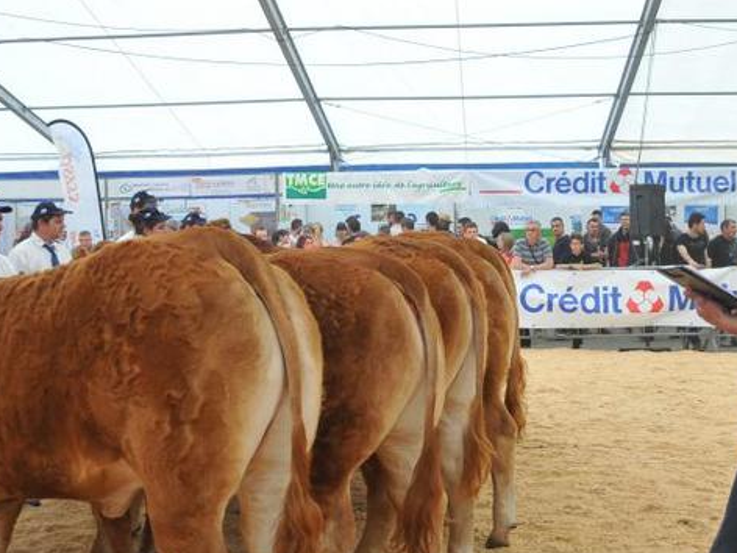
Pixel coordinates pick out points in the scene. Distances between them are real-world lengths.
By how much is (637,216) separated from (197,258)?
35.4ft

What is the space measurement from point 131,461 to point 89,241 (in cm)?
946

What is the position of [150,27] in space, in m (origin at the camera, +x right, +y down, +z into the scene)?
(-3.38, -3.86, 14.37)

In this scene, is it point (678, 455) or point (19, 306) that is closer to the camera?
point (19, 306)

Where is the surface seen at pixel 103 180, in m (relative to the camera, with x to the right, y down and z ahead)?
(-4.68, -1.70, 16.43)

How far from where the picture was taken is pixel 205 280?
3.20 meters

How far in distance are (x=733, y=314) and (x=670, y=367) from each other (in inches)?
371

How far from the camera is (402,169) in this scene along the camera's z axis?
1602 cm

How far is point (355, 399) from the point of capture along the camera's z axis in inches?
150

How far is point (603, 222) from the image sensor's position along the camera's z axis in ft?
50.9

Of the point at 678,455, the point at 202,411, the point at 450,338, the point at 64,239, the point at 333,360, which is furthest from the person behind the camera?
the point at 64,239

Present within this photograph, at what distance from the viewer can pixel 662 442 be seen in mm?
7979

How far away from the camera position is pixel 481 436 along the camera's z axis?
4.77 metres

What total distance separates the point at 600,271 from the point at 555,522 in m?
8.17

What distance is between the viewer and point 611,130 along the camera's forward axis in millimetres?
16789

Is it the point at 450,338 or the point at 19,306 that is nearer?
the point at 19,306

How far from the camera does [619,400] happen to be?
32.5ft

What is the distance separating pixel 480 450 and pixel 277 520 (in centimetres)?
162

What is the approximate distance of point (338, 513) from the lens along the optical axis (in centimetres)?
384

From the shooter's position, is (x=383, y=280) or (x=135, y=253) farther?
(x=383, y=280)

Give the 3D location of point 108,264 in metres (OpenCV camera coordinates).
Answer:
(-0.93, -0.04, 3.34)

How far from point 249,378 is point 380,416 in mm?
904

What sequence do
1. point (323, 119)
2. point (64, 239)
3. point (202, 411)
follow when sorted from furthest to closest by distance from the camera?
point (323, 119) > point (64, 239) > point (202, 411)
